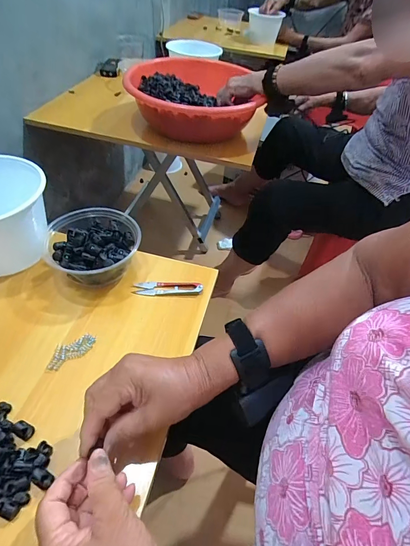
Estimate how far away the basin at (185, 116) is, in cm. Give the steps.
Edge pixels: (125, 89), (265, 99)
True span: about 35.0 cm
Span in pixels = sqrt((265 - 125)^2 + (99 - 89)^2) = 140 px
Focal length: about 320 px
Depth = focal length * true span / span in pixels = 320 * 35.0 / 140 = 80.0 cm
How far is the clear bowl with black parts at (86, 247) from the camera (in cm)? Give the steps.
Edge pixels: (45, 244), (140, 244)
True span: about 14.2 cm
Span in pixels = 140 - 45 = 95 px
Depth = focal length * true span / span in pixels = 320 * 14.2 / 95 = 47.8 cm
